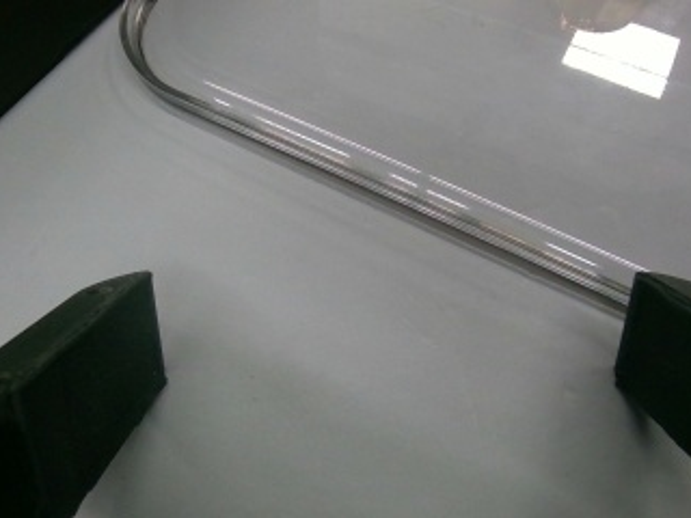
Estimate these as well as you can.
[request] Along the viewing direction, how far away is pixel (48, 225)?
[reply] It's about 153 mm away.
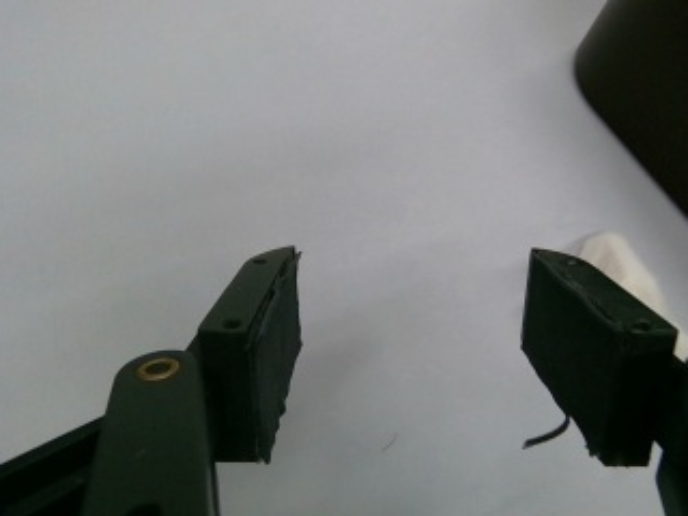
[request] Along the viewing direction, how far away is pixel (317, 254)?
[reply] It's about 153 mm away.
